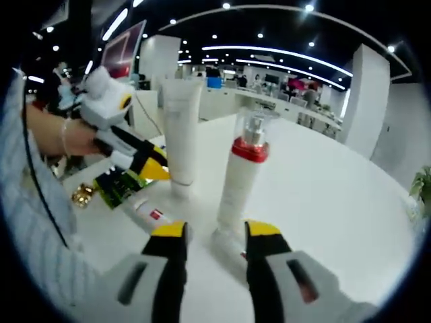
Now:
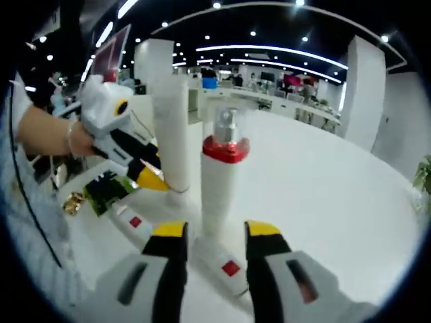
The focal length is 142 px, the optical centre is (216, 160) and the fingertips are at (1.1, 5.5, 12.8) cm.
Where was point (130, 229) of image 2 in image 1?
[149, 222]
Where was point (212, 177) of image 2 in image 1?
[236, 173]
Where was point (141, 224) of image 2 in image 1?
[162, 217]
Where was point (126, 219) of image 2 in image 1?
[146, 212]
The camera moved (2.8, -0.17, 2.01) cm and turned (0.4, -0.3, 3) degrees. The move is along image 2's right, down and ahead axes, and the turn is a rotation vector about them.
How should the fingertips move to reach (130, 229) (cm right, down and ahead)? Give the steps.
Match in image 1: (149, 222)
Lens distortion: too large to triangulate
Depth ~ 14.5 cm
Right of the camera ~ -11.3 cm
Down from the camera ~ 9.1 cm
Offset = (right, down, depth) - fingertips = (-11.3, 9.1, 14.5) - (1.1, 5.5, 12.8) = (-12.4, 3.6, 1.7) cm
Between the fingers? no
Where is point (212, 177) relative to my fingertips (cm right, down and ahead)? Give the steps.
Match in image 1: (236, 173)
Lens distortion: small
Without the rotation = (236, 173) rotated by (-0.4, 0.3, -3) degrees = (237, 173)
Shift in x = 237 - 212 = 25 px
Pixels from centre = 237 - 216 = 21 px
Depth = (focal length * move right - pixels from centre * move ahead) / shift = (142 * 2.8 - 21 * 2.01) / 25 = (397.6 - 42.21) / 25 = 355.39 / 25 = 14.2 cm
Right of the camera = (x - centre x) * depth / focal length = (212 - 216) * 14.2 / 142 = -0.4 cm
Down from the camera = (y - centre y) * depth / focal length = (177 - 160) * 14.2 / 142 = 1.7 cm
Offset = (right, down, depth) - fingertips = (-0.4, 1.7, 14.2) - (1.1, 5.5, 12.8) = (-1.5, -3.8, 1.4) cm
Between the fingers? no
